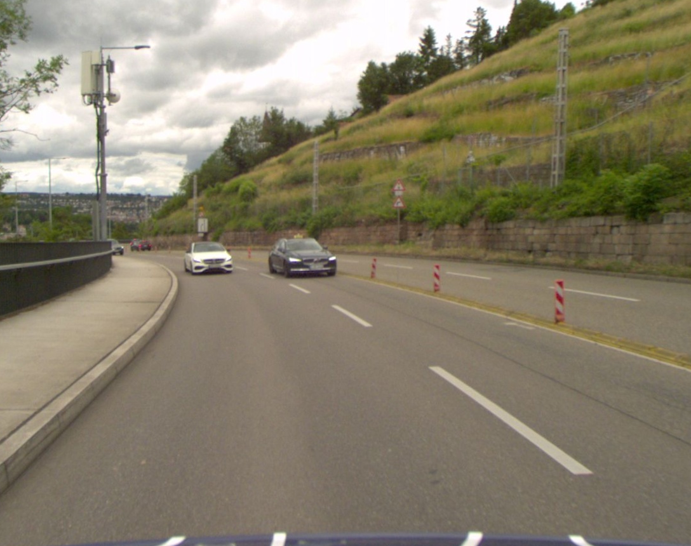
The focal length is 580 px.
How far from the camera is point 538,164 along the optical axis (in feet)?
91.2

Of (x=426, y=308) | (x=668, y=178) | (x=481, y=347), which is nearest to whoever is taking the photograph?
(x=481, y=347)

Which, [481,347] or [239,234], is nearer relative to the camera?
[481,347]

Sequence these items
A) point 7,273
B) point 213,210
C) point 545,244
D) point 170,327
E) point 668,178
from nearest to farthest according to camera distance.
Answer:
point 7,273 → point 170,327 → point 668,178 → point 545,244 → point 213,210

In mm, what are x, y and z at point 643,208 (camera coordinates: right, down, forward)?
(8275, -1869, 17402)

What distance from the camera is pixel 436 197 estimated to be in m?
32.7

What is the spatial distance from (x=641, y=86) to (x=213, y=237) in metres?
45.5

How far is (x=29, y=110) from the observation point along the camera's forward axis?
11505mm

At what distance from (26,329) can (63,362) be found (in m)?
2.72

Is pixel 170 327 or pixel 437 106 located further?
pixel 437 106

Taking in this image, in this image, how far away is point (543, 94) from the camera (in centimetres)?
4388

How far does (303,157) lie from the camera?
64636 mm

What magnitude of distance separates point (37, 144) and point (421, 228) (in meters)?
24.1

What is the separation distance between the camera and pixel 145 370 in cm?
736

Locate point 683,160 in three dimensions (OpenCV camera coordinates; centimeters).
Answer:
(960, -330, 1783)

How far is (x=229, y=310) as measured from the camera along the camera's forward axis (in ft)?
43.0

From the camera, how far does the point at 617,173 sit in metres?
20.2

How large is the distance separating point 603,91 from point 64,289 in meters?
35.6

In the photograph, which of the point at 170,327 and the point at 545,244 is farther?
the point at 545,244

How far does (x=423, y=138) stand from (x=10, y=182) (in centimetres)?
4234

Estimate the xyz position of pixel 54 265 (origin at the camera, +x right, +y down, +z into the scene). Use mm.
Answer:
(-6506, -167, 12188)

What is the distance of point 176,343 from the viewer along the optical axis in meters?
9.23

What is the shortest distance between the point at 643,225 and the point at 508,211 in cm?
704
